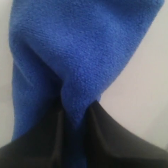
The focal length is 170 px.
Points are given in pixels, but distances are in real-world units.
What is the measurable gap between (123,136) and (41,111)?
0.06 meters

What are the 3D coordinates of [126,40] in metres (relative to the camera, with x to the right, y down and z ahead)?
(0.025, -0.026, 0.104)

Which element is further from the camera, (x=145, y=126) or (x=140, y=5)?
(x=145, y=126)

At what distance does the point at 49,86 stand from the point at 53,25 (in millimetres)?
39

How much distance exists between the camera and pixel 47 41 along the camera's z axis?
0.09 m

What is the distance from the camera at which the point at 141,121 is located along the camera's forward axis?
0.514 feet

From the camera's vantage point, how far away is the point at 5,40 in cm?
13.2

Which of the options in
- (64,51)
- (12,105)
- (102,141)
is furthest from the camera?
(12,105)

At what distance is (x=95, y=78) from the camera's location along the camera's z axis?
98mm

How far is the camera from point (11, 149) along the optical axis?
61 mm

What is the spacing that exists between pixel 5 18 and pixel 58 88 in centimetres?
7.1

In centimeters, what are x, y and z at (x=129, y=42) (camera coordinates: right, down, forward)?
(2.7, -2.5, 10.5)

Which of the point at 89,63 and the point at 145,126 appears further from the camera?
the point at 145,126

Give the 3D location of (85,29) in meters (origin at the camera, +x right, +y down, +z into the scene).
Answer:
(0.001, -0.031, 0.098)

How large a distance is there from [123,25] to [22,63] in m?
0.07

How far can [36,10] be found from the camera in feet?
0.30

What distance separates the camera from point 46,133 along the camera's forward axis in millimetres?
76

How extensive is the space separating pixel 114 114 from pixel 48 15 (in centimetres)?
9.8

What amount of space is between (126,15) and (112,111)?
0.08m

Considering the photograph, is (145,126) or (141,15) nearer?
(141,15)

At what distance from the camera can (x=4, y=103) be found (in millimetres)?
140

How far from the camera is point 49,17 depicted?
9.4cm

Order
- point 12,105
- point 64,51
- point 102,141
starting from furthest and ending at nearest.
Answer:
point 12,105
point 64,51
point 102,141
